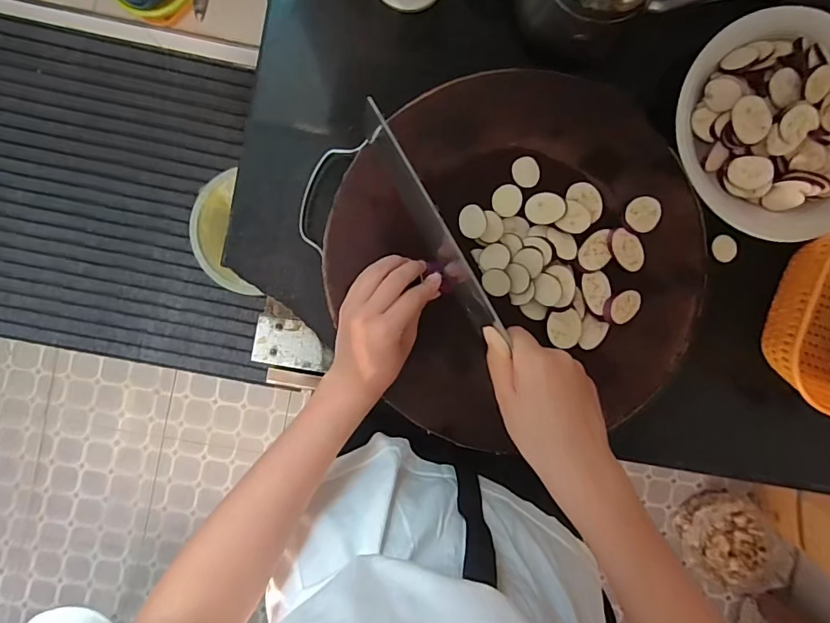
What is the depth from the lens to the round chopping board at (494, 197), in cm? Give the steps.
Opposite edges: (321, 262), (705, 262)
Actual size across the line of sight ≈ 36.7 cm
Size in pixels = 705 - 321 = 384 px
Focal length ≈ 470 px
Depth = focal length · actual size / size in pixels = 470 · 36.7 / 384 = 44.9 cm
